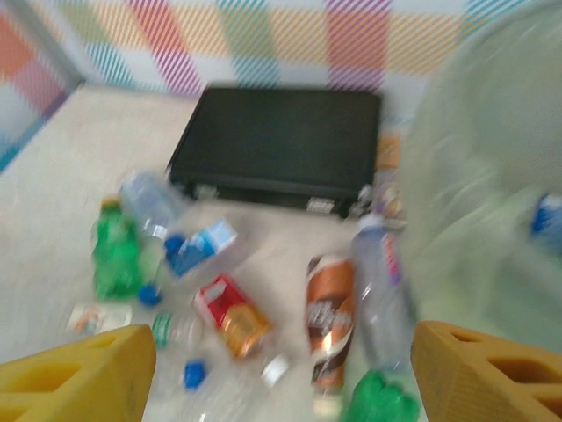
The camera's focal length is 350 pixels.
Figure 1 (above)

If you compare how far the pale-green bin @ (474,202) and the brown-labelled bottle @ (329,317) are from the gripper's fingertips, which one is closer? pale-green bin
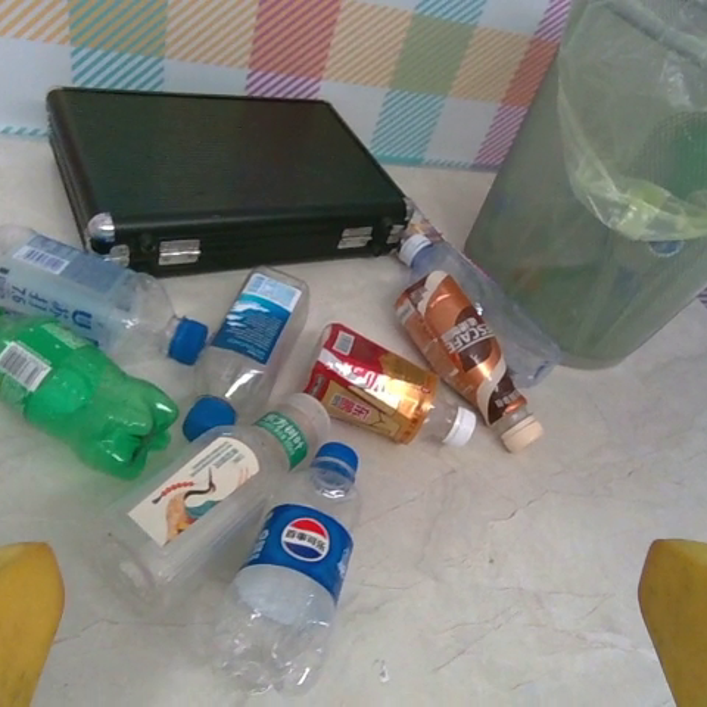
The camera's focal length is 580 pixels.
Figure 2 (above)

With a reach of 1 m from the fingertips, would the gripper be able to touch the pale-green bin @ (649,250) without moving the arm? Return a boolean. True
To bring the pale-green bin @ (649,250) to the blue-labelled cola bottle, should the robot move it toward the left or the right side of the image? left
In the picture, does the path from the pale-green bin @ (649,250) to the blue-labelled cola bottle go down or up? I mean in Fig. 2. down
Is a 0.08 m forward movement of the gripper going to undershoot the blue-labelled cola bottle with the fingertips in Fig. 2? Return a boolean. True
